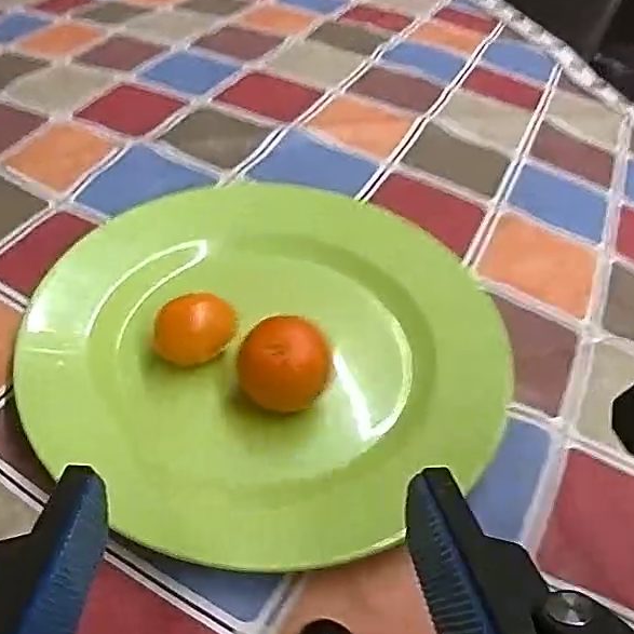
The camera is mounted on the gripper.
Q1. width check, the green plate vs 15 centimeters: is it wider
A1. yes

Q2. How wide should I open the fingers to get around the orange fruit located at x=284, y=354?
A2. ~3.9 centimeters

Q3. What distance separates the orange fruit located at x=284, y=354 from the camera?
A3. ~26.7 centimeters

